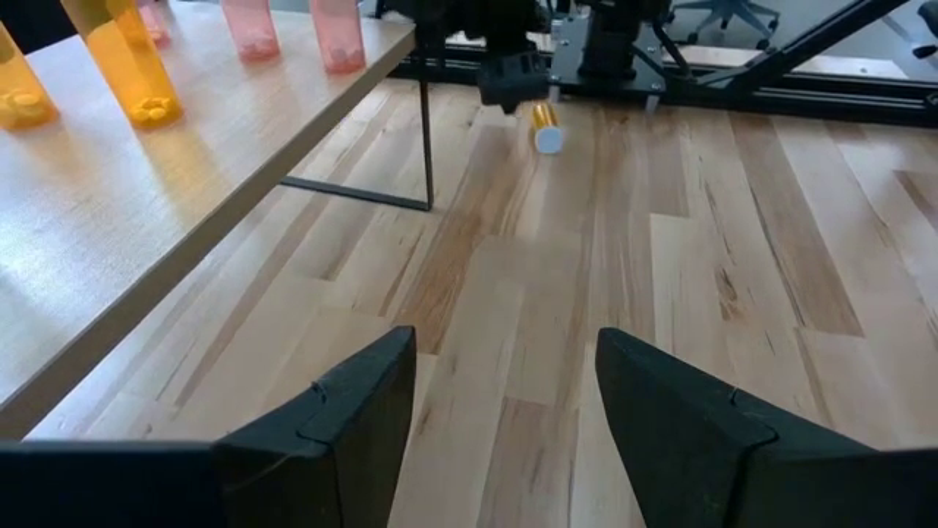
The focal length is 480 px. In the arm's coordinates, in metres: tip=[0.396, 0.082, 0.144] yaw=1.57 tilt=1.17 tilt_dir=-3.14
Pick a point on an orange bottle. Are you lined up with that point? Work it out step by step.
Orange bottle: at (151, 88)
Going straight down, the gripper lands: below the image
Error right in the image: about -0.151 m
Error up in the image: about 0.139 m
Image right, in the arm's axes = (cos(yaw), sin(yaw)) = (cos(1.57), sin(1.57)) = (0.001, 1.000)
Image up, in the arm's axes = (-sin(yaw), cos(yaw)) = (-1.000, 0.001)
Move = error right * image right + error up * image up = -0.151 * (0.001, 1.000) + 0.139 * (-1.000, 0.001) = (-0.139, -0.151) m
Target = tip + move = (0.396, 0.082) + (-0.139, -0.151) = (0.257, -0.069) m
Distance to move = sqrt((-0.139)^2 + (-0.151)^2) = 0.205 m
Lined up (within 0.02 m)? 0.205 >= 0.02, so no
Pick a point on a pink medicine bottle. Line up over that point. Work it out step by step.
Pink medicine bottle: at (330, 34)
Going straight down, the gripper lands: below the image
Error right in the image: about -0.080 m
Error up in the image: about 0.187 m
Image right, in the arm's axes = (cos(yaw), sin(yaw)) = (cos(1.57), sin(1.57)) = (0.001, 1.000)
Image up, in the arm's axes = (-sin(yaw), cos(yaw)) = (-1.000, 0.001)
Move = error right * image right + error up * image up = -0.080 * (0.001, 1.000) + 0.187 * (-1.000, 0.001) = (-0.187, -0.080) m
Target = tip + move = (0.396, 0.082) + (-0.187, -0.080) = (0.209, 0.002) m
Distance to move = sqrt((-0.187)^2 + (-0.080)^2) = 0.203 m
Lined up already (within 0.02 m)? 0.203 >= 0.02, so no
